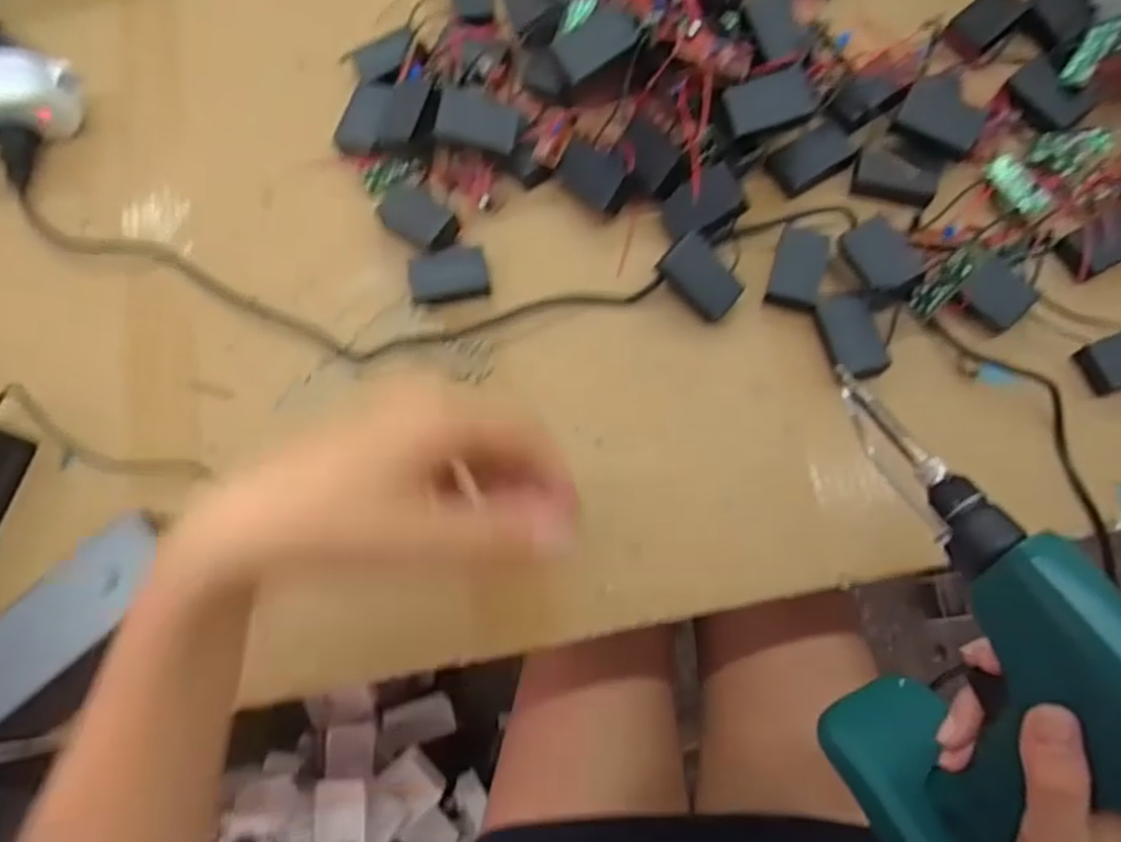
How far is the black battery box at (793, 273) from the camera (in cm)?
46.5
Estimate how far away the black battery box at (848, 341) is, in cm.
45.3
